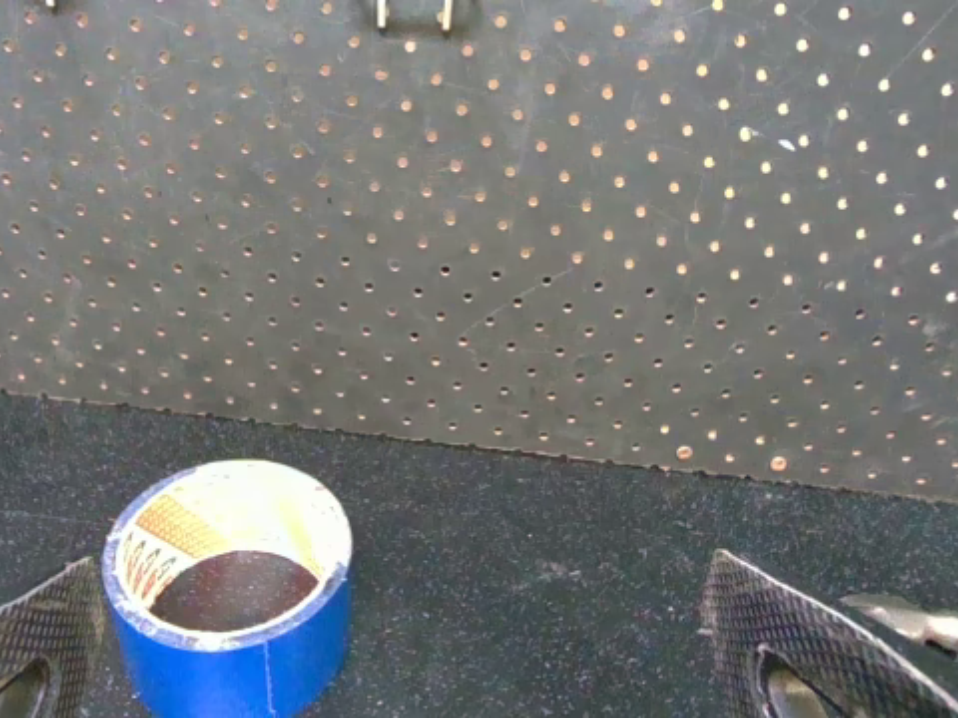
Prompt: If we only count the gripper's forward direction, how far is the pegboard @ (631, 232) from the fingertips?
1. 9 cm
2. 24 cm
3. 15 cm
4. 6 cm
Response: 2

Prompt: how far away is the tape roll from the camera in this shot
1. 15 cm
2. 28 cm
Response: 2

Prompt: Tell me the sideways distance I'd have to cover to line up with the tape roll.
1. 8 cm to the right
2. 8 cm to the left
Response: 2

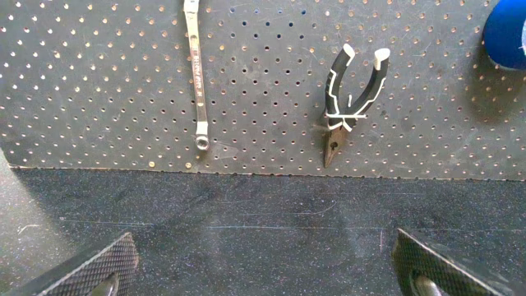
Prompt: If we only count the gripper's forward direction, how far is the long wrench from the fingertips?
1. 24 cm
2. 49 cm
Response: 1

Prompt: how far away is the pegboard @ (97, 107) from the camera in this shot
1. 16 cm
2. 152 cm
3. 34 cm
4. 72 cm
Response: 3

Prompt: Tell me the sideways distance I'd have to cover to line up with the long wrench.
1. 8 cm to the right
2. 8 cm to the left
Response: 2

